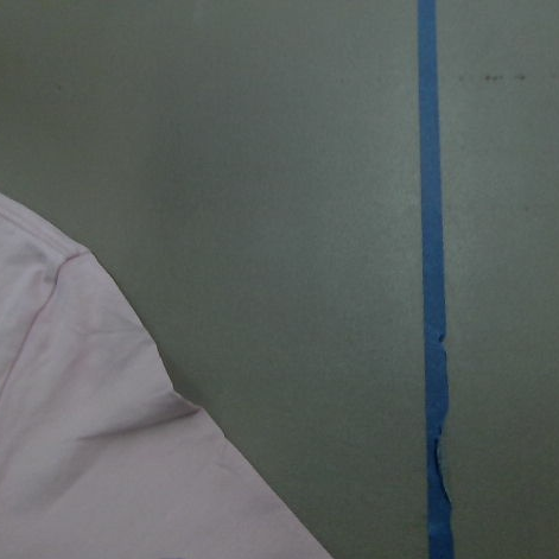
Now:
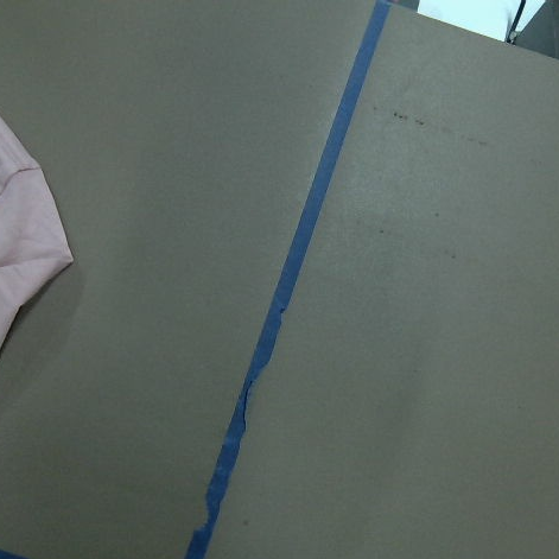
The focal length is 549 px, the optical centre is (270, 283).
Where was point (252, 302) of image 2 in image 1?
[398, 338]
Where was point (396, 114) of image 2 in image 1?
[489, 76]
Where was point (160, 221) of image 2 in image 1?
[254, 273]
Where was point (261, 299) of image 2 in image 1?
[409, 331]
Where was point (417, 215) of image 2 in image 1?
out of view
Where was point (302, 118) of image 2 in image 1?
[380, 112]
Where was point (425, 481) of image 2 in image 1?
out of view
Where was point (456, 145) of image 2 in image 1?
out of view
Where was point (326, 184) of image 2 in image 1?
[438, 174]
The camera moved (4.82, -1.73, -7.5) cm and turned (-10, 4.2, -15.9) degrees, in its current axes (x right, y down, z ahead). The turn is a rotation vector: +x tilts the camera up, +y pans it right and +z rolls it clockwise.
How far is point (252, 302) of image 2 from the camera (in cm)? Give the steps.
Same point in image 1: (398, 338)
Lens distortion: small
Corrected for the turn = (398, 338) rotated by (10, -4.2, 15.9) degrees = (349, 270)
Shift in x = 349 - 252 = 97 px
Pixels from centre = 349 - 270 = 79 px
Depth = (focal length * move right - pixels from centre * move ahead) / shift = (549 * 4.82 - 79 * (-7.5)) / 97 = (2646.18 - (-592.5)) / 97 = 3238.68 / 97 = 33.4 cm
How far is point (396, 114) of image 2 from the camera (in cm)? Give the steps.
Same point in image 1: (489, 76)
Lens distortion: small
Corrected for the turn = (489, 76) rotated by (10, -4.2, 15.9) degrees = (522, 36)
Shift in x = 522 - 396 = 126 px
Pixels from centre = 522 - 270 = 252 px
Depth = (focal length * move right - pixels from centre * move ahead) / shift = (549 * 4.82 - 252 * (-7.5)) / 126 = (2646.18 - (-1890)) / 126 = 4536.18 / 126 = 36.0 cm
